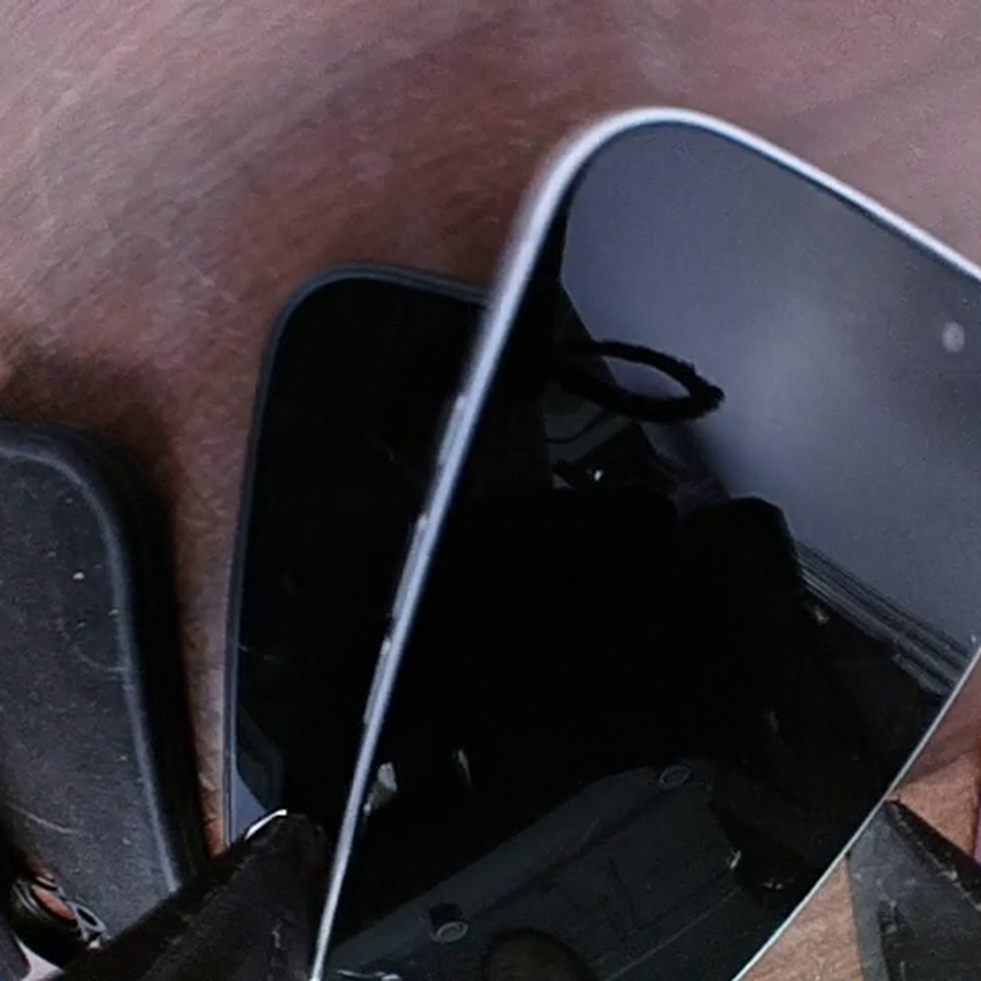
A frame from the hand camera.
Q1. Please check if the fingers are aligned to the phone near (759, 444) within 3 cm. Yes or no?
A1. no

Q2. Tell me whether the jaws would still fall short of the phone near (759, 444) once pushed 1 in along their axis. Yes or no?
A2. no

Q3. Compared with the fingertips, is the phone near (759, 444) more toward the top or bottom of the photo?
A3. top

